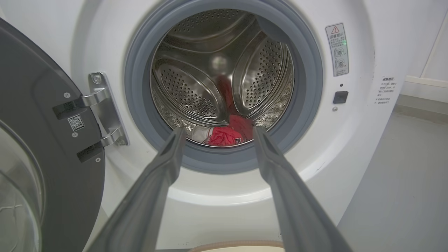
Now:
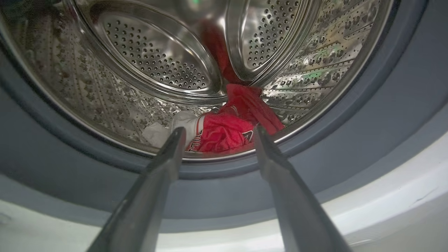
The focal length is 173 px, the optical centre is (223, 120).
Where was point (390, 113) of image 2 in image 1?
[294, 120]
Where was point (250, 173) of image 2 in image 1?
[235, 154]
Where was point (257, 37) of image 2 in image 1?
[252, 88]
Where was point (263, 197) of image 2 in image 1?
[240, 161]
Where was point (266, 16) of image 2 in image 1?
[258, 76]
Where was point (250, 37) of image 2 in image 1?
[247, 87]
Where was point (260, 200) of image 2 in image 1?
[239, 161]
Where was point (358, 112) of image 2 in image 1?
[286, 122]
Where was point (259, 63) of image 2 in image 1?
[253, 104]
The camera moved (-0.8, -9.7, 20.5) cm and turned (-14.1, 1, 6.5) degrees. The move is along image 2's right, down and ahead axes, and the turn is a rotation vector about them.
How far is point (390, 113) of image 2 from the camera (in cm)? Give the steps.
In image 1: (294, 120)
Lens distortion: too large to triangulate
Depth by eye ≈ 14.3 cm
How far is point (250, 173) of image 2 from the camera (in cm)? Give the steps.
In image 1: (235, 154)
Lens distortion: small
Corrected for the turn = (235, 154) rotated by (14.1, -1, -6.5) degrees = (233, 110)
Disparity in y = 110 − 173 = -63 px
Pixels from centre = 110 − 120 = -10 px
Depth = (focal length × move down − pixels from centre × move ahead) ÷ disparity = (173 × (-9.7) − (-10) × 20.5) ÷ (-63) = (-1678.1 − (-205)) ÷ (-63) = -1473.1 ÷ (-63) = 23.4 cm
